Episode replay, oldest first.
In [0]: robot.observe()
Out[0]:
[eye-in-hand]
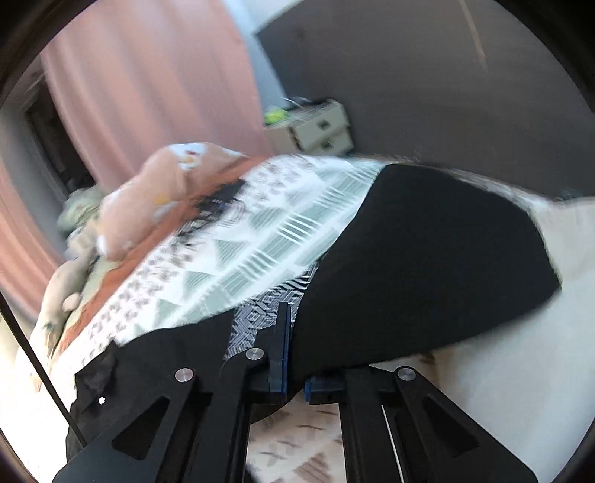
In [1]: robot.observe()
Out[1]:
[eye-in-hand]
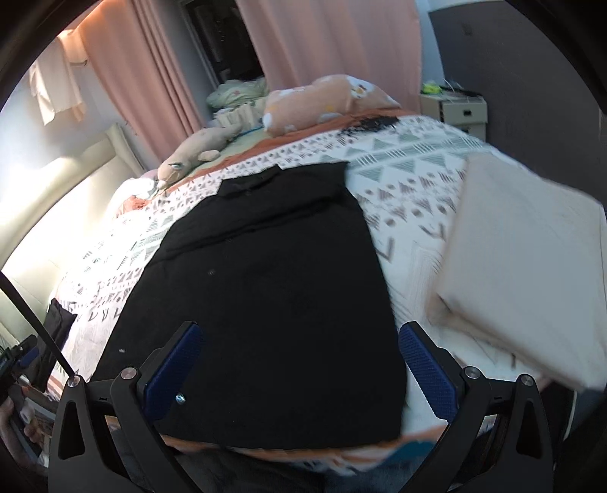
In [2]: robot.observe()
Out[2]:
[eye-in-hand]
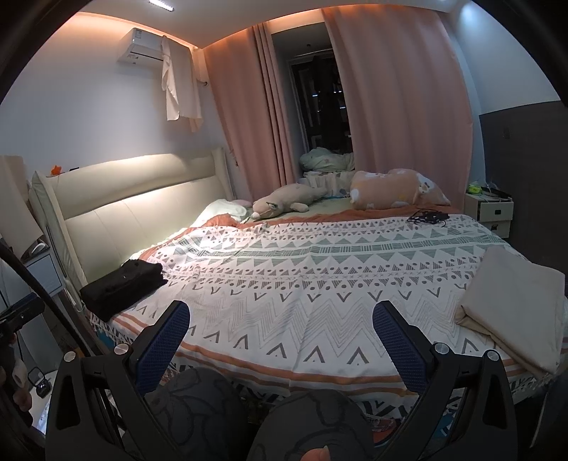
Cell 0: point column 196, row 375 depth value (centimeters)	7
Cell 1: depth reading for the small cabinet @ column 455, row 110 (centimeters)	102
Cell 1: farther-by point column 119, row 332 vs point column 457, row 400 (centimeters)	27
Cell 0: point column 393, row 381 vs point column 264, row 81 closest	point column 393, row 381
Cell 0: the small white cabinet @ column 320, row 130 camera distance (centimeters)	120
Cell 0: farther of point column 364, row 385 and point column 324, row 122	point column 324, row 122
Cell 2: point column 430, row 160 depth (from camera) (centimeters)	142
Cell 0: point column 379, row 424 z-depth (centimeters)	4
